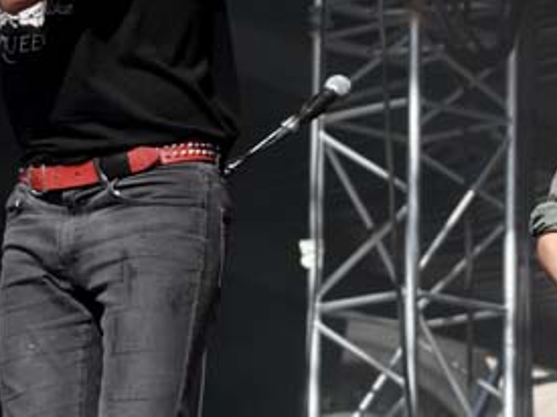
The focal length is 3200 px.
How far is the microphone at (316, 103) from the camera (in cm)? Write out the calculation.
Edges: (347, 76), (293, 131)
Actual size across the line of sight ≈ 16.0 cm
Size in the image = sqrt((347 - 293)^2 + (131 - 76)^2) = 77 px
Distance from the camera = focal length * actual size / size in the image = 3200 * 16.0 / 77 = 664.9 cm
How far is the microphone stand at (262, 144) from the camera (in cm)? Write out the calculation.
Edges: (227, 175), (300, 117)
Actual size across the line of sight ≈ 19.4 cm
Size in the image = sqrt((300 - 227)^2 + (175 - 117)^2) = 93 px
Distance from the camera = focal length * actual size / size in the image = 3200 * 19.4 / 93 = 667.5 cm
